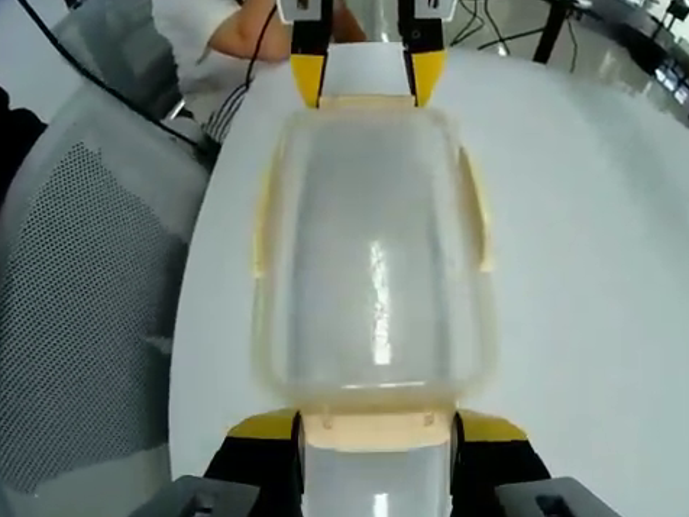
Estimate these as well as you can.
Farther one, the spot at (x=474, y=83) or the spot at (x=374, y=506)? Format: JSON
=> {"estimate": "spot at (x=474, y=83)"}
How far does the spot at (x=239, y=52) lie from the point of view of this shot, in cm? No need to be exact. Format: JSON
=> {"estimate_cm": 36}
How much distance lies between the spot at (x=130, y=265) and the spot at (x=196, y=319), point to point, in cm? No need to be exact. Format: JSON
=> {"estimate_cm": 8}
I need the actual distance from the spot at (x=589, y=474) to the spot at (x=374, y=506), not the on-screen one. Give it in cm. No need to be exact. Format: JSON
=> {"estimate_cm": 18}
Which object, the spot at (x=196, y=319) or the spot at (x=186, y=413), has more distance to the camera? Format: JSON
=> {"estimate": "spot at (x=196, y=319)"}
